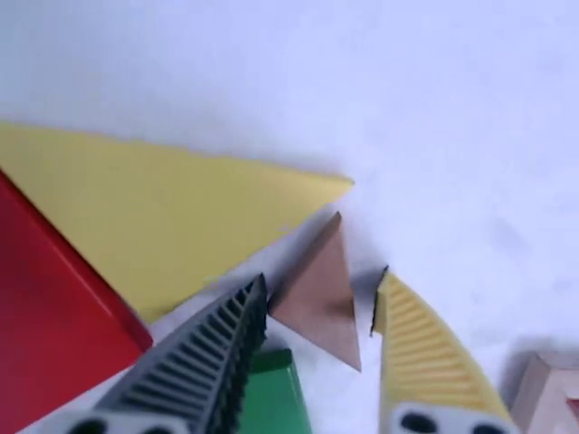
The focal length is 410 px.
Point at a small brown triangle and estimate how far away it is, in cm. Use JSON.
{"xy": [321, 303], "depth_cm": 11.2}
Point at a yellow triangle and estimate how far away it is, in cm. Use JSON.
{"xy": [164, 218], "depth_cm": 10.4}
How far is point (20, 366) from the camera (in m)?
0.114
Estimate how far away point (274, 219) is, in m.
0.105
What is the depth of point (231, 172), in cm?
10.1
